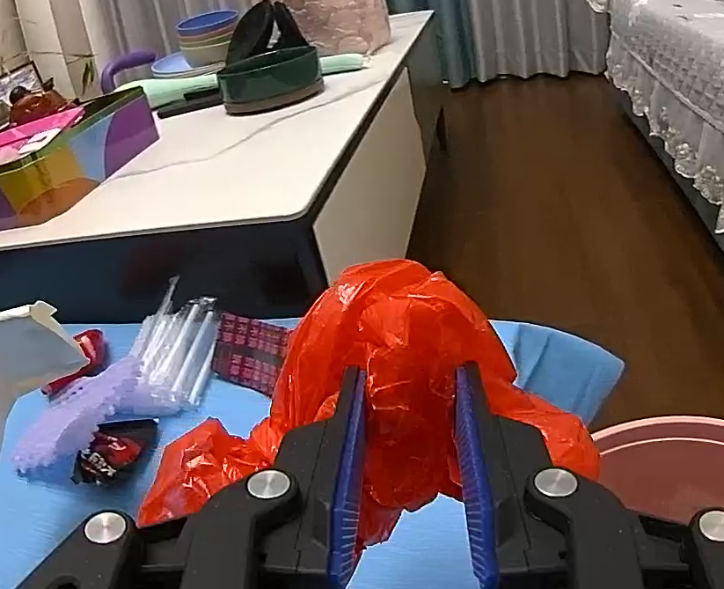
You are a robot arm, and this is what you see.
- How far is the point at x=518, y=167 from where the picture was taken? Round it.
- From the lens, the point at x=518, y=167 is about 1.32 m away.
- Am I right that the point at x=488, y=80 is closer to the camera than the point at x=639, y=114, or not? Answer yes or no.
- No.
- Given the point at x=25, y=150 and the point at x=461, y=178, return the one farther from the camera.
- Of the point at x=25, y=150 and the point at x=461, y=178, the one farther from the camera is the point at x=461, y=178.
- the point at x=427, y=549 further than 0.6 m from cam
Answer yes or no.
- No.
